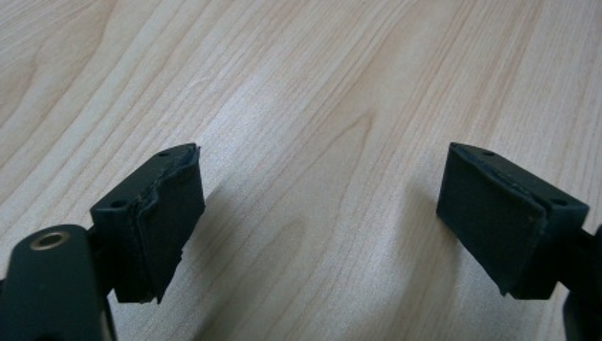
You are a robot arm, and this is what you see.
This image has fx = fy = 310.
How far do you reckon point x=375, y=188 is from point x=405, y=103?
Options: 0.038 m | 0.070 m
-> 0.038 m
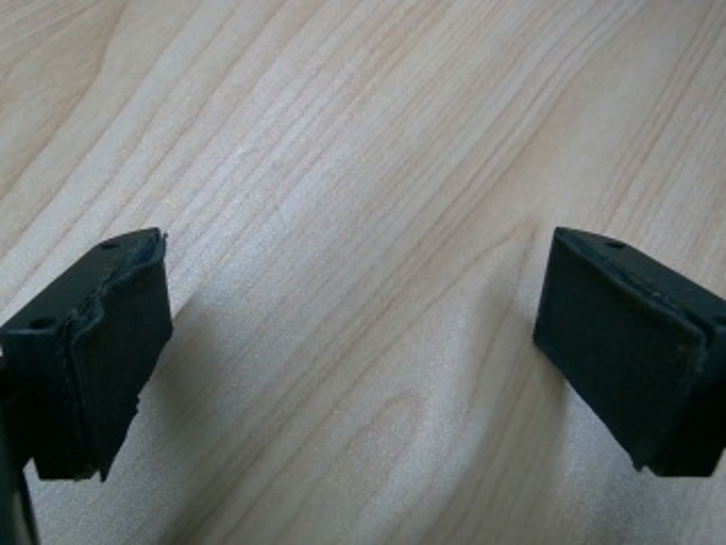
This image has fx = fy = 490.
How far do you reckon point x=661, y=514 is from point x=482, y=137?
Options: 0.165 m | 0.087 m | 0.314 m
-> 0.087 m
